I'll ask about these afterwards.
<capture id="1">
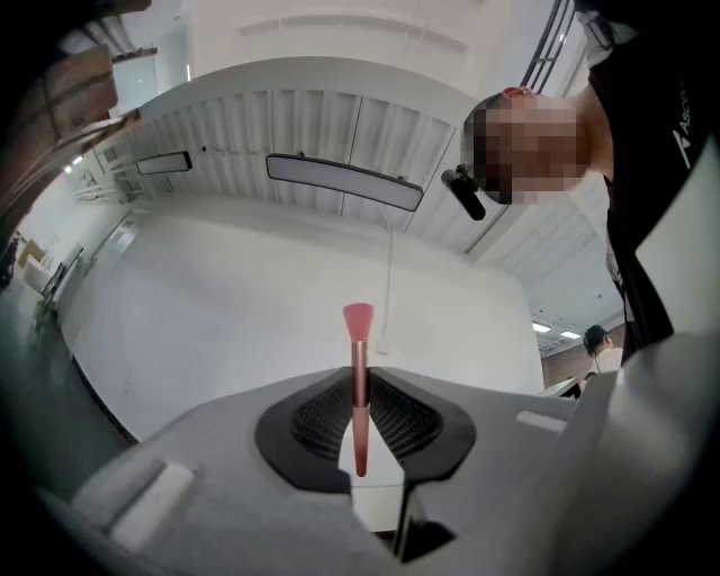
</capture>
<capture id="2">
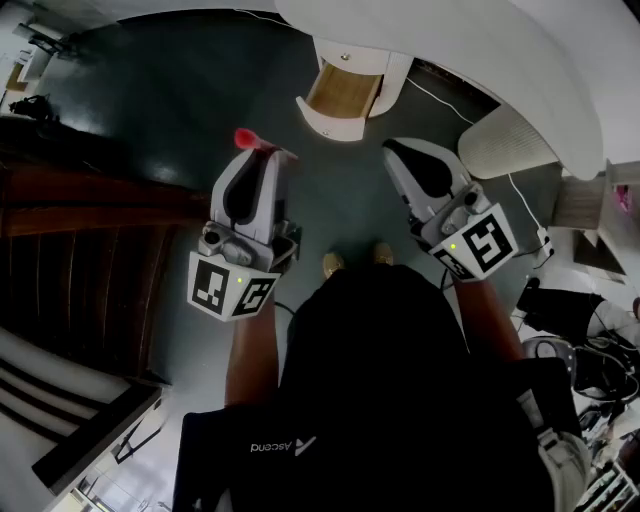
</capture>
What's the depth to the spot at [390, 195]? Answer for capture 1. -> 1.31 metres
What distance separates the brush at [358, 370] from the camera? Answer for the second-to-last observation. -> 0.11 metres
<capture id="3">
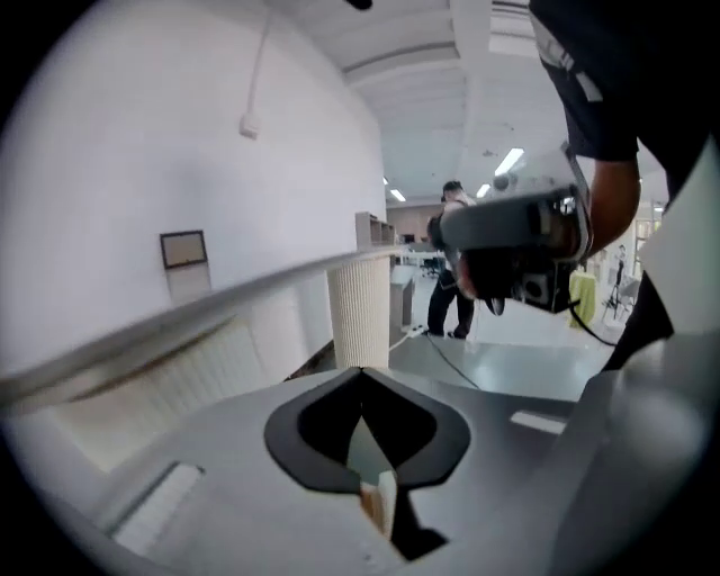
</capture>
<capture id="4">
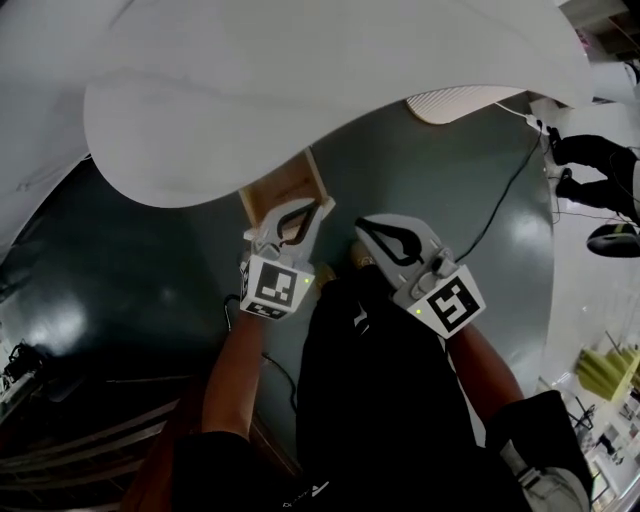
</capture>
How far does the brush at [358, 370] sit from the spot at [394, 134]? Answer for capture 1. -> 1.82 metres
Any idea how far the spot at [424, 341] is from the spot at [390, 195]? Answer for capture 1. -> 1.26 metres
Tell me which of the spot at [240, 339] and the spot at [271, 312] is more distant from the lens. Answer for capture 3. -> The spot at [271, 312]
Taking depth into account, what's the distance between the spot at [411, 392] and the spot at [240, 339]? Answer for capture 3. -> 0.83 metres
